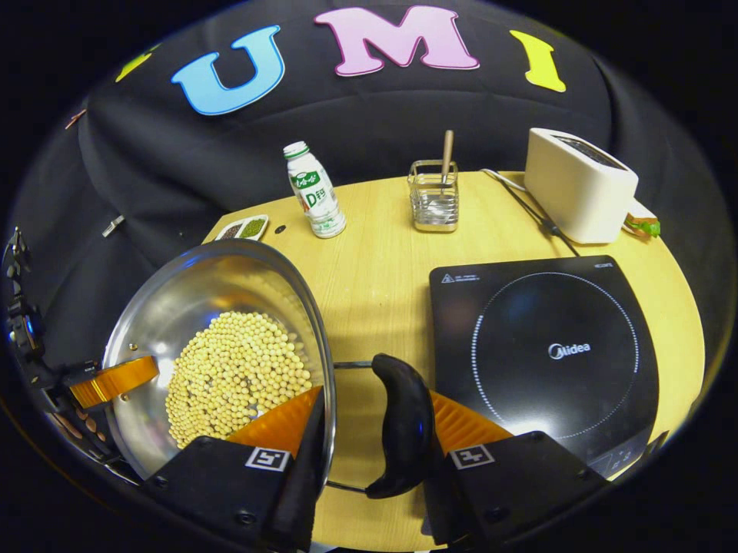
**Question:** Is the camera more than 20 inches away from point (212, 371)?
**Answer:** nope

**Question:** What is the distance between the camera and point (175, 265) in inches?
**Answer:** That's 7.5 inches.

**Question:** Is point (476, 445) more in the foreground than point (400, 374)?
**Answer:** yep

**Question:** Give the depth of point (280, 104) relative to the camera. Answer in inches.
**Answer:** Close to 18.7 inches.

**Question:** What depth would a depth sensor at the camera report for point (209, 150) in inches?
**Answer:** Its depth is about 21.1 inches.

